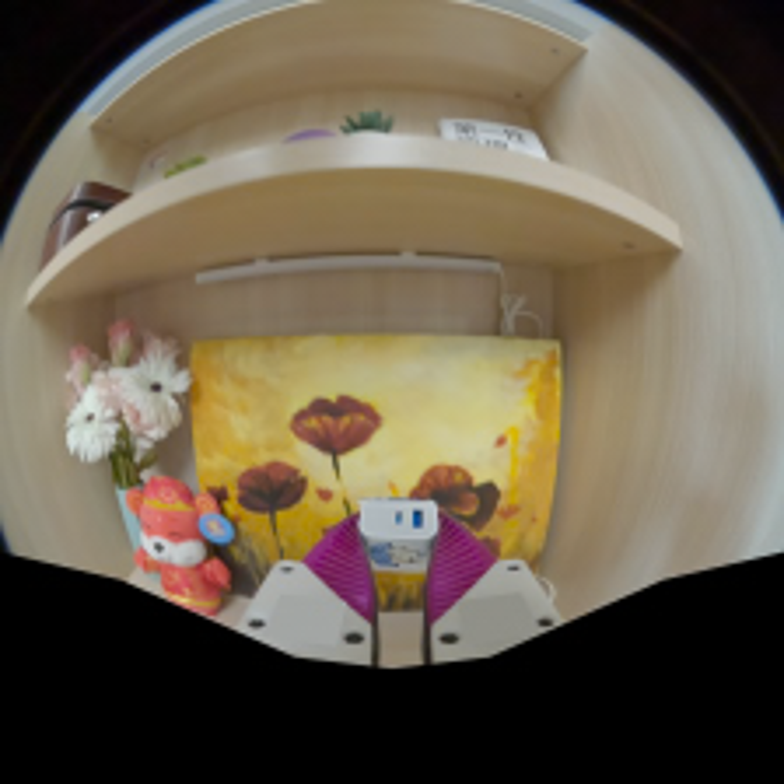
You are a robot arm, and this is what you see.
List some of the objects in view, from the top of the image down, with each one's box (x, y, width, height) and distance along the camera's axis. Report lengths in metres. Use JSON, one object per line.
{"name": "white light bar", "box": [196, 256, 304, 28], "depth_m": 0.365}
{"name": "pink flower", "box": [140, 332, 38, 25], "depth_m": 0.327}
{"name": "yellow flower painting", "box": [192, 336, 368, 259], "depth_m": 0.364}
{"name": "white flower", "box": [119, 346, 73, 95], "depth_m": 0.319}
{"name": "pink flower", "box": [122, 402, 42, 39], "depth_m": 0.292}
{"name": "white flower", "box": [133, 434, 21, 28], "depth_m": 0.329}
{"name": "red plush toy", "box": [126, 476, 108, 140], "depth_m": 0.302}

